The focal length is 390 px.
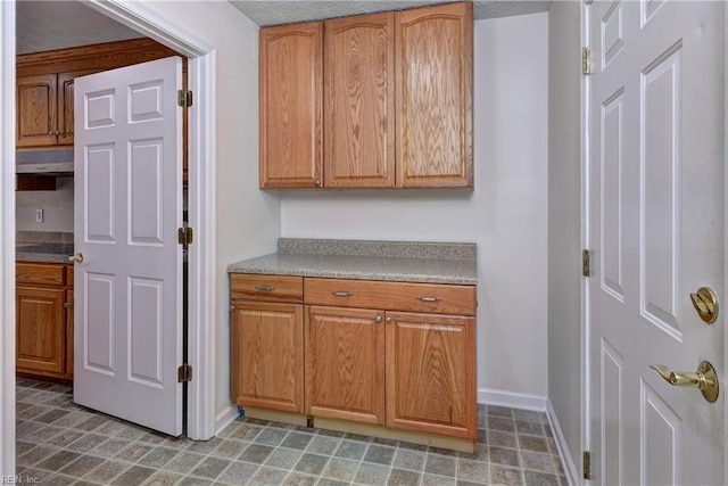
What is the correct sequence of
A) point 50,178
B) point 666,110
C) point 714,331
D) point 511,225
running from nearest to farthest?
1. point 714,331
2. point 666,110
3. point 511,225
4. point 50,178

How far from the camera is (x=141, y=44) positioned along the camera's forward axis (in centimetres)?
249

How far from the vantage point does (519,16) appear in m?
2.32

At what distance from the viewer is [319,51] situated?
235 centimetres

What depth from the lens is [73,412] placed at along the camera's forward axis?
2.32 metres

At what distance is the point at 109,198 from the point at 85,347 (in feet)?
3.00

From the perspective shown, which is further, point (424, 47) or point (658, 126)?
point (424, 47)

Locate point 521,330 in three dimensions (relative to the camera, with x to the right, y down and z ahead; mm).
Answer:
(981, 545, 2404)

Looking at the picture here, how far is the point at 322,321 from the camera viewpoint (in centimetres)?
206

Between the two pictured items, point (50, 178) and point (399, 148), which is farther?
point (50, 178)

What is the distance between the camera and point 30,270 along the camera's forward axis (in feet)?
8.82

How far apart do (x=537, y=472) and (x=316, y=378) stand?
3.76ft

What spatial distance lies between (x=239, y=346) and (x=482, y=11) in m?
2.41

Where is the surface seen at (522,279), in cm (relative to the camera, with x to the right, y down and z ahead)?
(98, 23, 239)

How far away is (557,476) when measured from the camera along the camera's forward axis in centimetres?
175

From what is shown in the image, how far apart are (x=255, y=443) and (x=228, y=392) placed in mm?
353

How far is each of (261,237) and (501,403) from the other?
1871 millimetres

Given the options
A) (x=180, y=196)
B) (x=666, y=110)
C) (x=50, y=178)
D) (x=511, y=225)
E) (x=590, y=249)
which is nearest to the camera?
(x=666, y=110)

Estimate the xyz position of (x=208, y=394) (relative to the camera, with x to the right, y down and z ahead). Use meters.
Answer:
(-0.83, 0.81, 2.06)

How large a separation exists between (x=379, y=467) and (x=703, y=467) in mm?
1378

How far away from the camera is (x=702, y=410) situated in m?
0.76

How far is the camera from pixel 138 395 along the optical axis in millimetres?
2158

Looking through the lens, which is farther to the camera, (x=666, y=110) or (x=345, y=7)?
(x=345, y=7)
